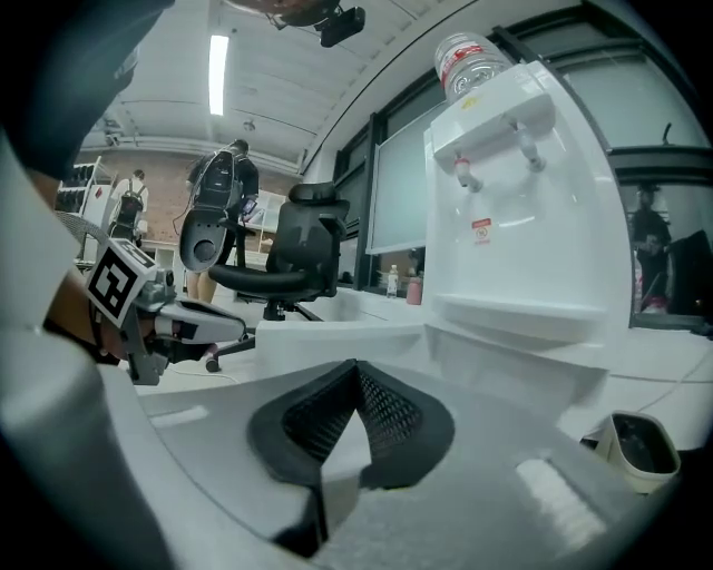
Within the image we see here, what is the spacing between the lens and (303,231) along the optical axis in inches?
41.04

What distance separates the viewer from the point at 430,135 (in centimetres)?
28.0

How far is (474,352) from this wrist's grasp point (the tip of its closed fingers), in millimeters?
225

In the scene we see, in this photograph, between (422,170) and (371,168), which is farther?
(371,168)

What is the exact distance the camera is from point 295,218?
42.10 inches

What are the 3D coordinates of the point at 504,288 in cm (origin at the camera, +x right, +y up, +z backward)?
(20.5, -1.1, -18.9)

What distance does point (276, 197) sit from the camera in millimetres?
2655

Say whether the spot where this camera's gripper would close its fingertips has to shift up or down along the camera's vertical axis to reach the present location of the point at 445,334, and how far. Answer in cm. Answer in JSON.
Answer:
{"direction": "down", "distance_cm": 3.9}

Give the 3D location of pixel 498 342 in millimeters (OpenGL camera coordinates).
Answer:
(176, -76, -165)

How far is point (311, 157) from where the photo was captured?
251.1 centimetres

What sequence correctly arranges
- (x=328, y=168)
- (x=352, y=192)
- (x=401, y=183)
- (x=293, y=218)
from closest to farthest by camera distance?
(x=293, y=218) < (x=401, y=183) < (x=352, y=192) < (x=328, y=168)

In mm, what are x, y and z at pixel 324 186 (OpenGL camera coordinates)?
(-226, 668, -1082)

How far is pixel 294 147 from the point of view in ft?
8.124

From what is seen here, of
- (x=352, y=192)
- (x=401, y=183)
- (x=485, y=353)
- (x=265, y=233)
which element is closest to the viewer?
(x=485, y=353)

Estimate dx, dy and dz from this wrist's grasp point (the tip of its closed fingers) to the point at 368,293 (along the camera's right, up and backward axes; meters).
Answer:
(0.104, -0.054, -1.310)

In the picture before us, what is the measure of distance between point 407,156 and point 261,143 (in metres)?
2.764

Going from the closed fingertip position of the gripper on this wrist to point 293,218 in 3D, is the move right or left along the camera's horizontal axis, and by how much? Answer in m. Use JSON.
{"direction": "left", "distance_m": 0.426}

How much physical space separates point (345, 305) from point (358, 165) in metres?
1.615

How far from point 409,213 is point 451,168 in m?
1.001

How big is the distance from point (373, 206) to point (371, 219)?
0.140 metres

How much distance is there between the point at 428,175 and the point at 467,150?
0.091 m

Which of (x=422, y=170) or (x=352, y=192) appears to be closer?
(x=422, y=170)

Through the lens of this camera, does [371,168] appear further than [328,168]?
No

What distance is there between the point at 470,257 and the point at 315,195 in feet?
3.686

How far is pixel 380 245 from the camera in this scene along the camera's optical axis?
1459mm

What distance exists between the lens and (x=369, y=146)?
5.018ft

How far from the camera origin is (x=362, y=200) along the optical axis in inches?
61.65
